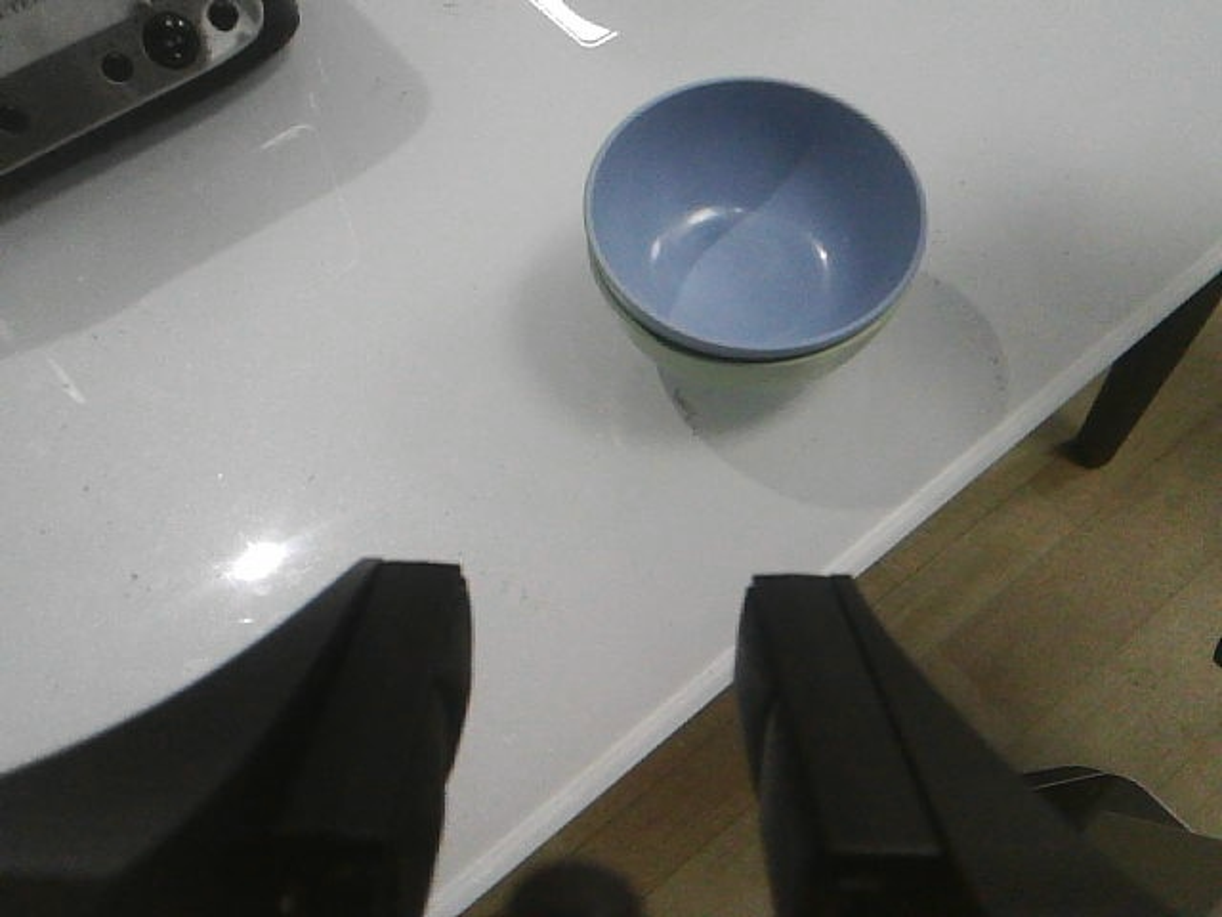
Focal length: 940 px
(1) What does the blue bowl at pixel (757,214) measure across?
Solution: 13.2 centimeters
